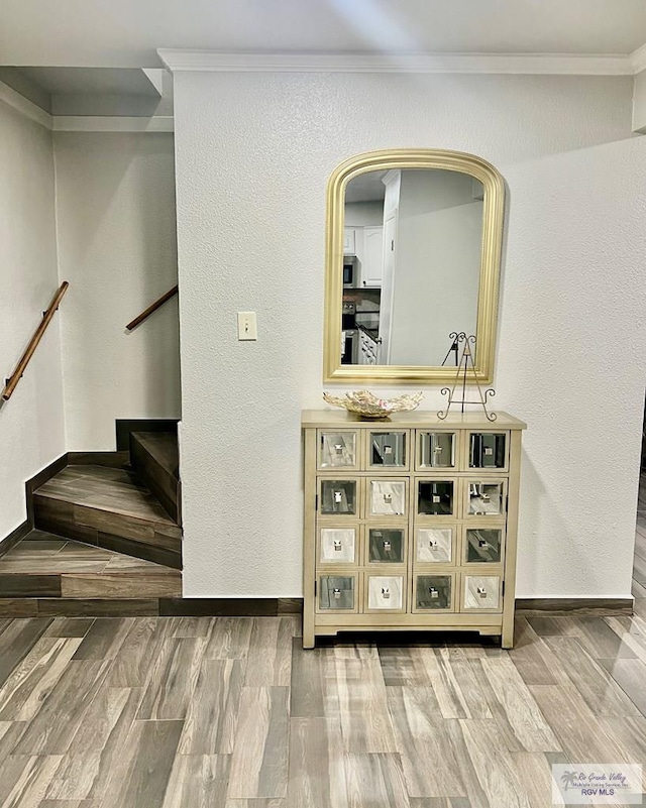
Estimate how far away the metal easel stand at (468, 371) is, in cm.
277.7
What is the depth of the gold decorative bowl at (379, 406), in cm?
259.4
